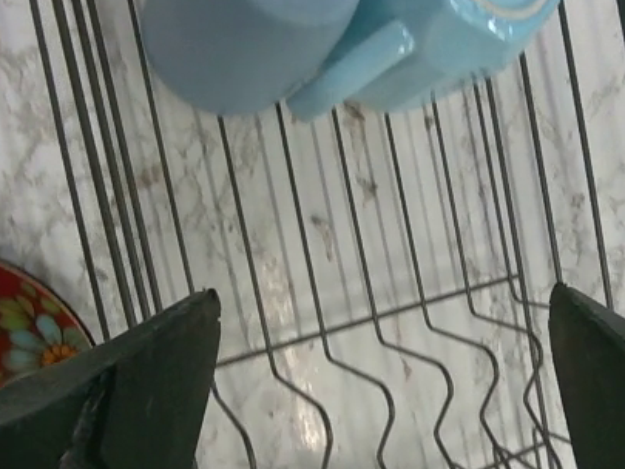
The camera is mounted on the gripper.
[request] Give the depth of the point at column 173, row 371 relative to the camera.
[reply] 122 millimeters.
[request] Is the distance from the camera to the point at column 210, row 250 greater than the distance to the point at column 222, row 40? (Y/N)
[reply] Y.
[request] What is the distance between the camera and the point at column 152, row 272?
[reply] 313 millimeters.
